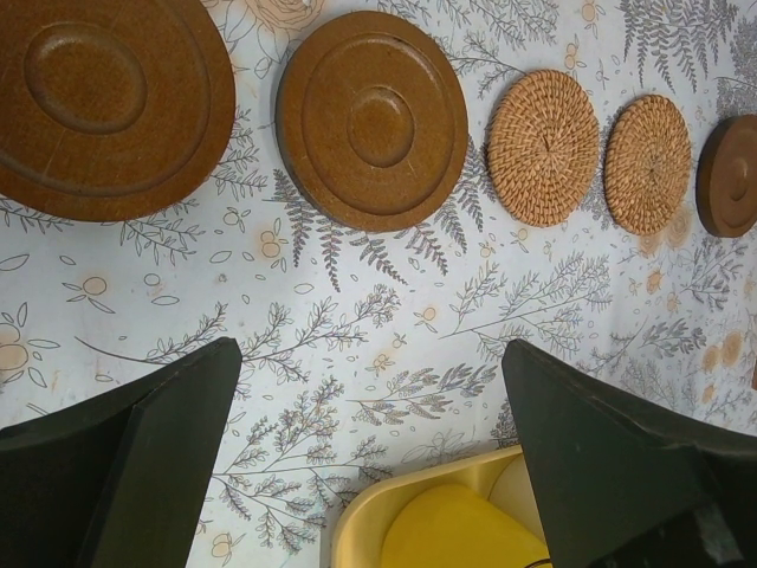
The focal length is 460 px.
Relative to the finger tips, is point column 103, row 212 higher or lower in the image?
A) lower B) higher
B)
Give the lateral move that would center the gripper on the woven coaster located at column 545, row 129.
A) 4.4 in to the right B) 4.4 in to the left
A)
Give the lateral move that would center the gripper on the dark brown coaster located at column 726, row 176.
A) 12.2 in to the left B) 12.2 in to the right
B)
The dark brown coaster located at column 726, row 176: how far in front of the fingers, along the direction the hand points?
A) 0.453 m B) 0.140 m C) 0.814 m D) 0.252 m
D)
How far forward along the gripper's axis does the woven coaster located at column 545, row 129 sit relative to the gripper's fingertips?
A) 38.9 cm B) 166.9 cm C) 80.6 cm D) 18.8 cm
D)
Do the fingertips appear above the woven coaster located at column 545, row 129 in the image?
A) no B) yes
A)
